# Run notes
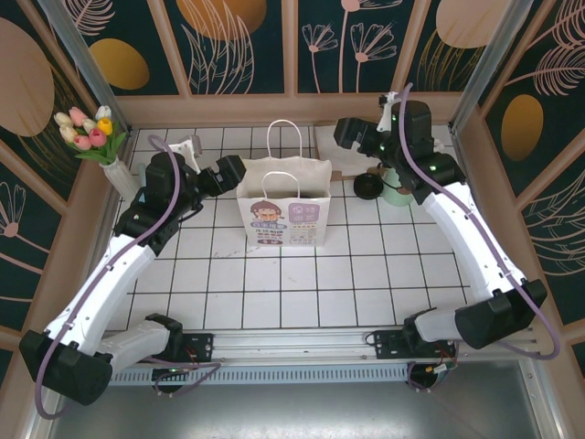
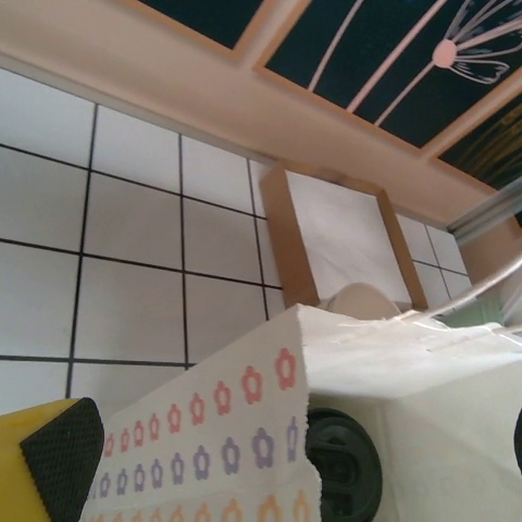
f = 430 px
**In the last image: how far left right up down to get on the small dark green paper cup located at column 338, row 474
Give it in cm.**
2.3 centimetres right / 19.6 centimetres down

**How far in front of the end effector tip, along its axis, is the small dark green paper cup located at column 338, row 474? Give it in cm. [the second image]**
13.6 centimetres

